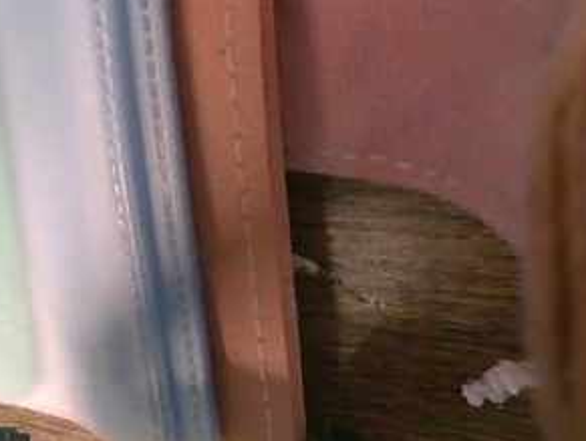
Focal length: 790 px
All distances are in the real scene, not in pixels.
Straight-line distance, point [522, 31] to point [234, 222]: 1.3 inches.
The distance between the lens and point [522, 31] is 2.7 inches.
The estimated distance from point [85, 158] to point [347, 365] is 1.5 inches.
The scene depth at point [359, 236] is 3.3 inches.
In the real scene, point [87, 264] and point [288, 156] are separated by 1.0 inches, point to point.
